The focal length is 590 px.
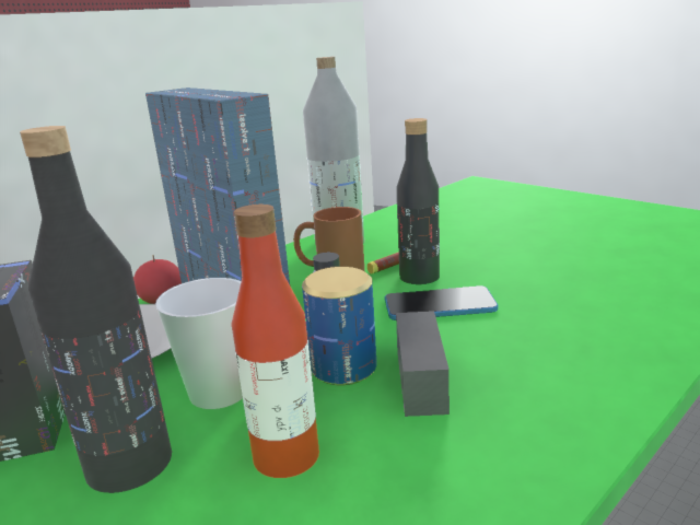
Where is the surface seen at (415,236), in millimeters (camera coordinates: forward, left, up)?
(826, -92, 36)

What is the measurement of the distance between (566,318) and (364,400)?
294mm

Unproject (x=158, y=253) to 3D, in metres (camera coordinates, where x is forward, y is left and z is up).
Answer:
(1.261, 0.412, 0.020)

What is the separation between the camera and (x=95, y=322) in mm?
445

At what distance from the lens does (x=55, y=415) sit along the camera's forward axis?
1.894 ft

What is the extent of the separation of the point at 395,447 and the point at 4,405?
0.355 metres

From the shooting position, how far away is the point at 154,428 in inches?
19.93

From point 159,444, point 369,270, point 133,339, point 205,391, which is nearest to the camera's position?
point 133,339

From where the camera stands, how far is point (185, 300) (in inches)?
24.56

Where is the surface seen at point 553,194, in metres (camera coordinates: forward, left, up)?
(1.228, -0.427, 0.143)

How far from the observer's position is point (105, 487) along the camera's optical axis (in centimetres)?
49.8

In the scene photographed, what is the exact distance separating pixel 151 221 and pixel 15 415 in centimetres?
74.2

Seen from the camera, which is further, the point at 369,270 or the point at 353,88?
the point at 353,88

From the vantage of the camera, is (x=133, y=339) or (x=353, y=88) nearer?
(x=133, y=339)

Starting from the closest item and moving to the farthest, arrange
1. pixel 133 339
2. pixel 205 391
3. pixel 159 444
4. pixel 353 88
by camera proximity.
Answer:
pixel 133 339, pixel 159 444, pixel 205 391, pixel 353 88

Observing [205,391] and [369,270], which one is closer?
[205,391]

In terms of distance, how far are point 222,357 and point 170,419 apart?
8.7 centimetres

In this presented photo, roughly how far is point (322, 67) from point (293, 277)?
0.331 m

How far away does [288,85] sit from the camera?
1399 millimetres

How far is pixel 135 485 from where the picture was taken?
503 millimetres

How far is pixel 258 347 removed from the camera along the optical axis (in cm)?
45.5

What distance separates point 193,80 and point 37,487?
92.0cm

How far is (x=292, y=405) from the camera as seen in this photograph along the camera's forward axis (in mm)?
480
